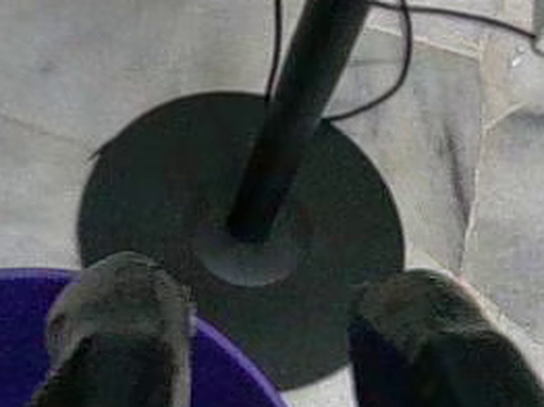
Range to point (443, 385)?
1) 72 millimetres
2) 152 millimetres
1)
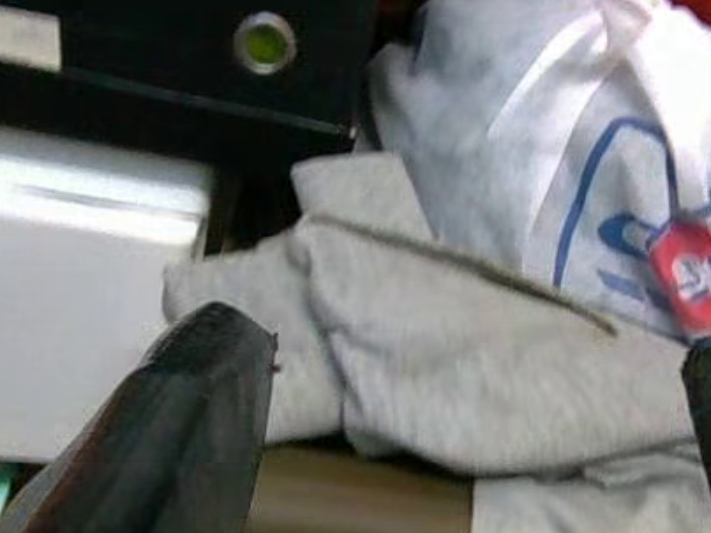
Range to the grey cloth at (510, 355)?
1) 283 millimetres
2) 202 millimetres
1)
